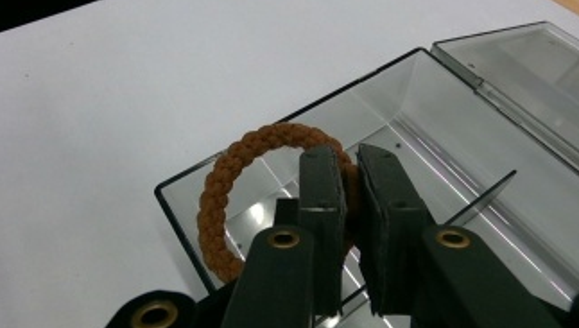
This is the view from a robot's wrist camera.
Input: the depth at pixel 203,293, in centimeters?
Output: Approximately 15.6 centimeters.
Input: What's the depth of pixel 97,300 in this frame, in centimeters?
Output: 15.7 centimeters or so.
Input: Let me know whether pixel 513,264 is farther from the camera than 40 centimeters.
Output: Nope.
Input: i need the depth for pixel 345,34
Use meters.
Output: Looks like 0.238 meters.
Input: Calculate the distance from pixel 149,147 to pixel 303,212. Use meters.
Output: roughly 0.142 meters
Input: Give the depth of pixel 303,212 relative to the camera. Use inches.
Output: Close to 3.0 inches.
